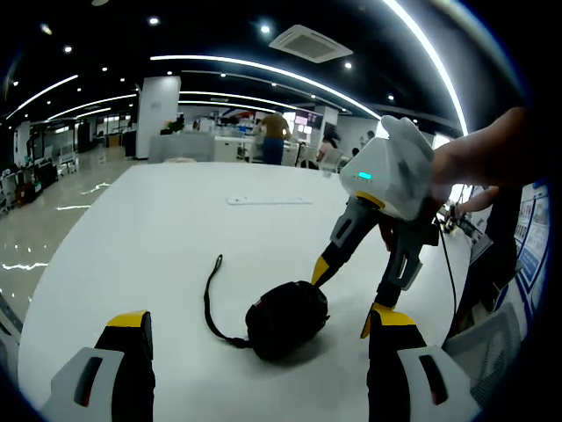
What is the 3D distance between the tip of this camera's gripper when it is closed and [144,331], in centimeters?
8.3

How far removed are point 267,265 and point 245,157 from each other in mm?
3442

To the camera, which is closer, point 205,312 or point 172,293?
point 205,312

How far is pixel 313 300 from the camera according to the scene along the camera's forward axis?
157mm

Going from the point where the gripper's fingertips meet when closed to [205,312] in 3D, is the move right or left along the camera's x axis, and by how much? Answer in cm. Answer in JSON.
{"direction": "left", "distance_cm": 8.3}

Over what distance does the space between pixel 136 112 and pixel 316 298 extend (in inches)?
250.42

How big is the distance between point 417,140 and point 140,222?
481 mm

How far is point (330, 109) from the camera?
589.2 cm

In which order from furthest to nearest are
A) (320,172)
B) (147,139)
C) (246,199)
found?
(147,139) > (320,172) > (246,199)

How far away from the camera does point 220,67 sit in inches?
141.82

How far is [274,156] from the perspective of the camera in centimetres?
298.2

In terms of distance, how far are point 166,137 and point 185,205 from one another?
2.671 ft

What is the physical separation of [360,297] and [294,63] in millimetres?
4823

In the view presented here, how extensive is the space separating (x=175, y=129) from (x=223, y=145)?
1.121 m

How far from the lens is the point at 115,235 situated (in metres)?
0.295

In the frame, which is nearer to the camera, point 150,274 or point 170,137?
point 150,274

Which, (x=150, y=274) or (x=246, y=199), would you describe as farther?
(x=246, y=199)

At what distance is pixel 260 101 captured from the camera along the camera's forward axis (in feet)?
18.043

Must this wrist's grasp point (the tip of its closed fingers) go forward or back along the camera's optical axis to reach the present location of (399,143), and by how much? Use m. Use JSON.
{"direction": "back", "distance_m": 0.018}

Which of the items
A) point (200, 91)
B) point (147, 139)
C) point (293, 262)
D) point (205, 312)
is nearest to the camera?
point (205, 312)

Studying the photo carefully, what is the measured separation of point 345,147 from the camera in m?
6.021

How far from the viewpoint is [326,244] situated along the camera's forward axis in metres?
0.407

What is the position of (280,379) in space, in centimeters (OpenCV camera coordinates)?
(1.2, 16.7, 14.8)

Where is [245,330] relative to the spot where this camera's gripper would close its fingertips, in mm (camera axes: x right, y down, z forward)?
(-33, 72, 85)

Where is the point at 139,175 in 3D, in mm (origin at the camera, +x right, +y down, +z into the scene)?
(-564, -206, 646)

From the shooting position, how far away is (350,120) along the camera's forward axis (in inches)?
225.49

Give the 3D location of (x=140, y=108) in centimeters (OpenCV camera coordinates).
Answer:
(-375.1, -331.3, 366.7)
